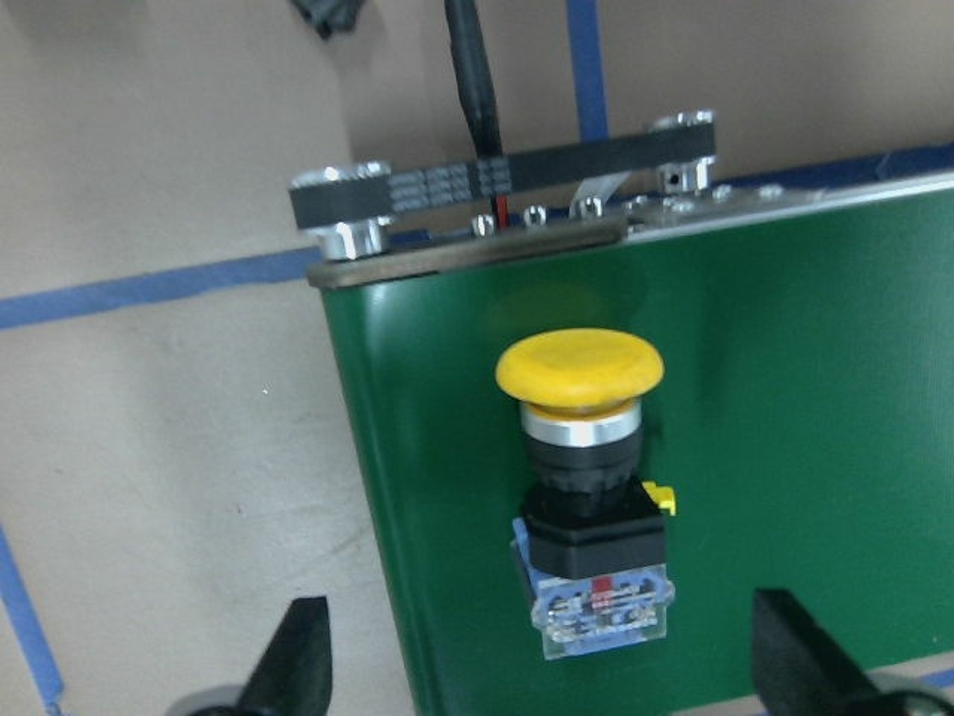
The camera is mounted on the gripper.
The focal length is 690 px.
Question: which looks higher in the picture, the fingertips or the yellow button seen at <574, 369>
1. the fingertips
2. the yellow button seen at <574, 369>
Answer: 2

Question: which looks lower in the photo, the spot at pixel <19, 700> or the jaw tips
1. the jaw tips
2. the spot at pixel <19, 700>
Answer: 2

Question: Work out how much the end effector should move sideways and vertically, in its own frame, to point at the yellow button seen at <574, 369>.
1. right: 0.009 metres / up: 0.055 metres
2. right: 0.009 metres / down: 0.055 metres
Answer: 1

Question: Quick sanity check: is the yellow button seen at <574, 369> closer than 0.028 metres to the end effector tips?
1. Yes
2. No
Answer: 2

